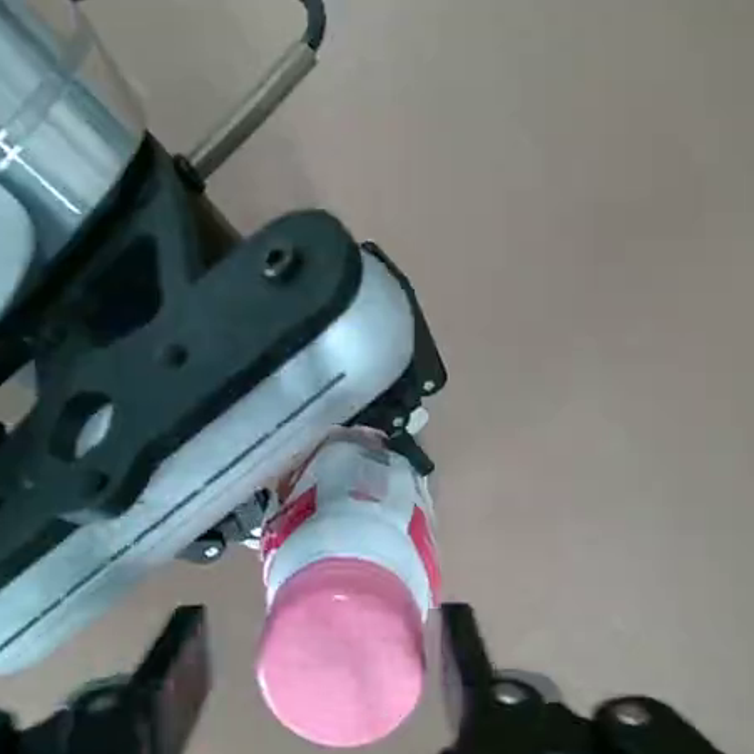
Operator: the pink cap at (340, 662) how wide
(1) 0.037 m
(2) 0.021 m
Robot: 1
